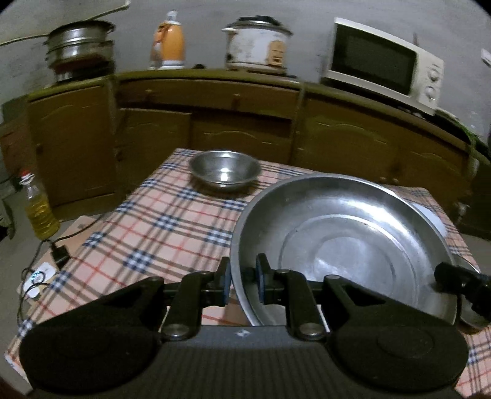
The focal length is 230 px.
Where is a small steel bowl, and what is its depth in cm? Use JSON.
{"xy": [226, 170], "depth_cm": 54.2}
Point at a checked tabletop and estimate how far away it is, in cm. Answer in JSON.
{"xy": [160, 221], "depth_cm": 39.3}
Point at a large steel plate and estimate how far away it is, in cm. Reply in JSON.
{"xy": [353, 245], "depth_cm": 20.5}
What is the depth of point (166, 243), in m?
0.356
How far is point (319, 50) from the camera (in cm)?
90.1
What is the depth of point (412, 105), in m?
0.604
